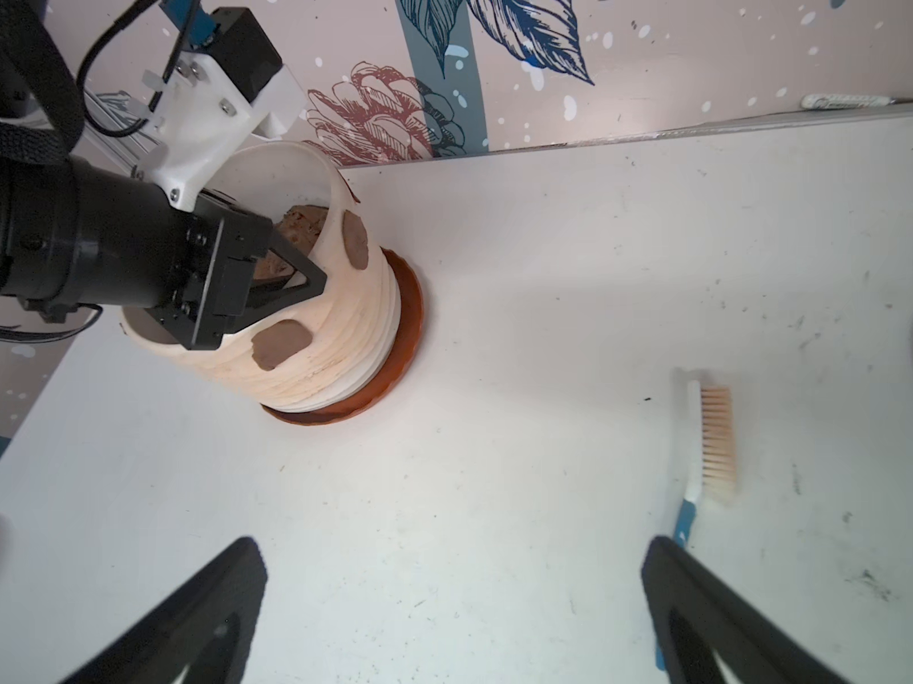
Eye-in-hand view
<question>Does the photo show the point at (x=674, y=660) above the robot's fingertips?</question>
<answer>No.</answer>
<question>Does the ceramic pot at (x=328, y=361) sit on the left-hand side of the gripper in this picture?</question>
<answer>Yes.</answer>
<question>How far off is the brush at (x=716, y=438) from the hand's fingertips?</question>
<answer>The brush at (x=716, y=438) is 28 centimeters away.</answer>
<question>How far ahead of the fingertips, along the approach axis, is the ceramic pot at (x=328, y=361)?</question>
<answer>About 22 centimeters.</answer>
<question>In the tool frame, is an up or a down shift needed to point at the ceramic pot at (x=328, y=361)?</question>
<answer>Shift down.</answer>
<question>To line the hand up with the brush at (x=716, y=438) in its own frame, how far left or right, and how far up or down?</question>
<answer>Move the gripper 20 centimeters right and 10 centimeters down.</answer>
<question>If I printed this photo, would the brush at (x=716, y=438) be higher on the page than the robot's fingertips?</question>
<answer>Yes.</answer>
